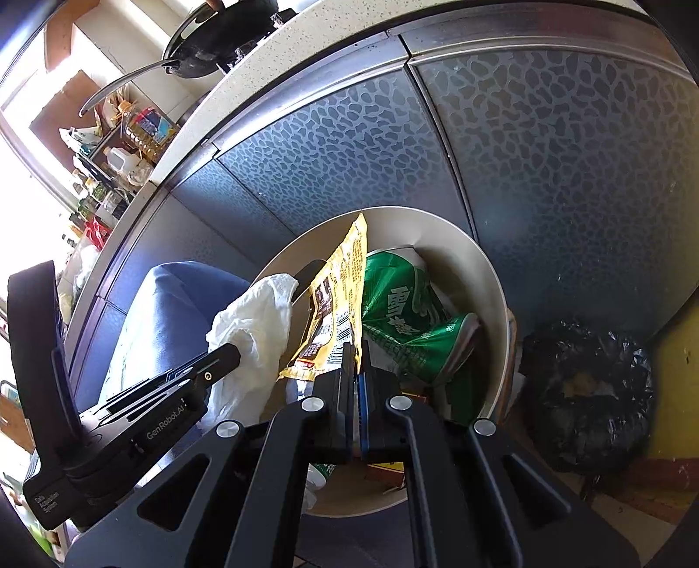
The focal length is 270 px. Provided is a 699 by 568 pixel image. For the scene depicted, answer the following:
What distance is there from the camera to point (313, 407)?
77 millimetres

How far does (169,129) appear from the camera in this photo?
675 millimetres

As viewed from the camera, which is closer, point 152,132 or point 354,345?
point 354,345

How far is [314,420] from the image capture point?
74 millimetres

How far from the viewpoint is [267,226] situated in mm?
568

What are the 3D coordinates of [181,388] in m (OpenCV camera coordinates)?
(-0.084, 0.050, 0.106)

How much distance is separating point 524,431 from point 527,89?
530mm

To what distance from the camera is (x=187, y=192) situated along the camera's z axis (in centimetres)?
58.6

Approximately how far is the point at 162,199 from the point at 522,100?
851 millimetres

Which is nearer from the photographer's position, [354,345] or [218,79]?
[354,345]

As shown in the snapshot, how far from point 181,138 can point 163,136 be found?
0.57m

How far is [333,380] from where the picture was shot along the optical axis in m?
0.10

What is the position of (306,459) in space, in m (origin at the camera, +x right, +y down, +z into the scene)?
(-0.013, 0.049, 0.064)

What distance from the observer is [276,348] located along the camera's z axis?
179 mm

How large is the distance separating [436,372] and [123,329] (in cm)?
45.7

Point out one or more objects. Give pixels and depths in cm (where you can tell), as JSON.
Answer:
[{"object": "crushed green can", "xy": [411, 319], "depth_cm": 18.3}, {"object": "yellow wall", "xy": [673, 372]}, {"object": "black bag", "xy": [585, 392]}]

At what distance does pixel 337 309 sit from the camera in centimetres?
14.4

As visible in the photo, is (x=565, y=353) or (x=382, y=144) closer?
(x=382, y=144)
